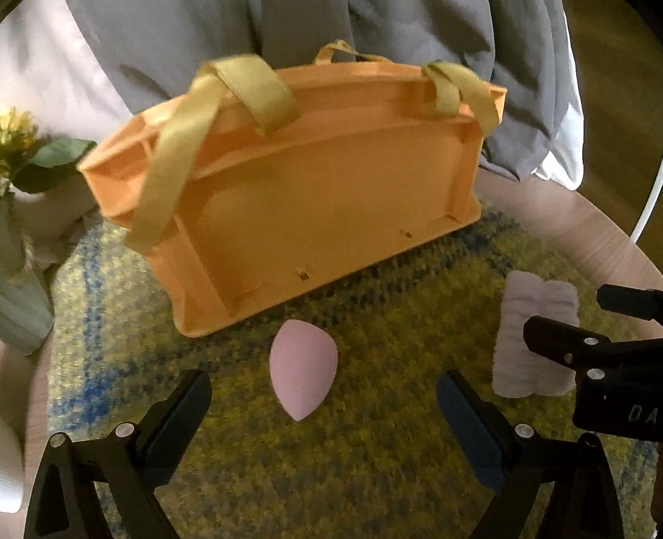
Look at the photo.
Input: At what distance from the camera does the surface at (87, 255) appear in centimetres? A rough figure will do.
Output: 24 cm
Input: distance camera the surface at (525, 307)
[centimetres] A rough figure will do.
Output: 14 cm
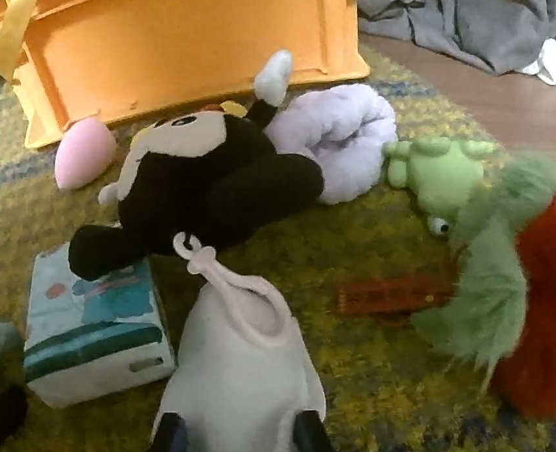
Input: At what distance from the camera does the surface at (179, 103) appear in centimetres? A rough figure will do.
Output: 29 cm
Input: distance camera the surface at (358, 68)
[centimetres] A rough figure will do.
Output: 31 cm
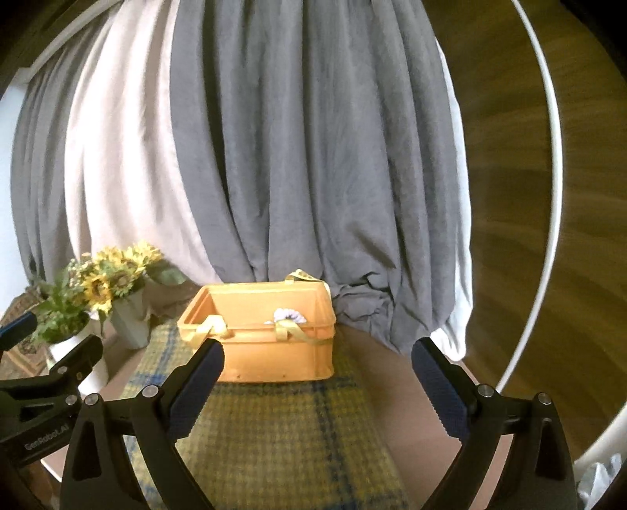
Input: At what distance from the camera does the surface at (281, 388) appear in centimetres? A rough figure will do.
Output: 43 cm
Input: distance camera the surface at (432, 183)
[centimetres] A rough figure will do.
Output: 41 cm
